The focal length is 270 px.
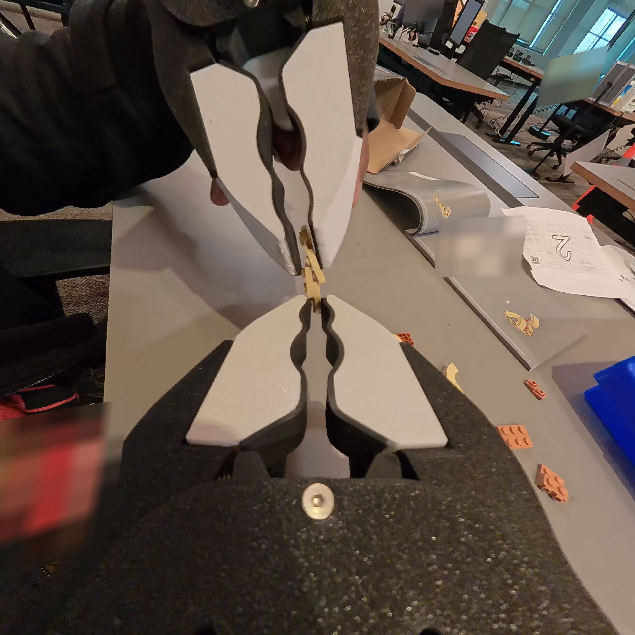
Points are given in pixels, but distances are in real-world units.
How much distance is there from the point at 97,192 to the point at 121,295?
0.365ft

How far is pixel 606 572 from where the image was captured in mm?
163

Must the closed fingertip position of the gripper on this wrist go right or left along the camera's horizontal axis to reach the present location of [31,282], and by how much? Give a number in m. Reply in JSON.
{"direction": "left", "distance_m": 0.316}

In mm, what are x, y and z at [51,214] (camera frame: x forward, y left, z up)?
(1160, 1160, 447)

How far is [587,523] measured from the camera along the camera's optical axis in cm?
17.8

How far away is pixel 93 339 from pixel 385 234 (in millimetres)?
349

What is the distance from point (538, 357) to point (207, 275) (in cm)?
31.5

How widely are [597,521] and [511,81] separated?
5.802 metres

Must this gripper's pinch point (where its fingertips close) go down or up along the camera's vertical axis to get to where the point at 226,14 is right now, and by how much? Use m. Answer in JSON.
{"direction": "up", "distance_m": 0.107}

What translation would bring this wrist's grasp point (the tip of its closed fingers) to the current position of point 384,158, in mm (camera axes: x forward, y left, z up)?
(291, -109, 249)

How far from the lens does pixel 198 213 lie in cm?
26.2

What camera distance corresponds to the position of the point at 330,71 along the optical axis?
105 mm

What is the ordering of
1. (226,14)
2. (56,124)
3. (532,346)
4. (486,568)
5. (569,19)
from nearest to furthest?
(486,568) → (226,14) → (56,124) → (532,346) → (569,19)

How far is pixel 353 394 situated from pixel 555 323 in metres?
0.332

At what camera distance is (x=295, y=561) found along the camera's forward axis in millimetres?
42

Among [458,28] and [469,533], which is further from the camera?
[458,28]

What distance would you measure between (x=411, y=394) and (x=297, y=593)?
5.1 cm

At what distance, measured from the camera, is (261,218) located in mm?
119

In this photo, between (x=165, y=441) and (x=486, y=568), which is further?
(x=165, y=441)

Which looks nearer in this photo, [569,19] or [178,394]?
[178,394]

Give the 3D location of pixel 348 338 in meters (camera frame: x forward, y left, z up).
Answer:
(0.097, -0.011, -0.008)

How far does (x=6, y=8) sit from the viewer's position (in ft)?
8.143

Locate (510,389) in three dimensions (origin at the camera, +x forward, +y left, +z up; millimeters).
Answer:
(228, -165, -62)

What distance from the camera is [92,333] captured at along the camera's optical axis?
0.988 feet

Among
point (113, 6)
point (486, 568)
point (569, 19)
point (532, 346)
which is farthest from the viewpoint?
point (569, 19)

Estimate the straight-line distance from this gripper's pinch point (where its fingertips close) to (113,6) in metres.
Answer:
0.212

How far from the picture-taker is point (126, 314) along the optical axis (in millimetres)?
185
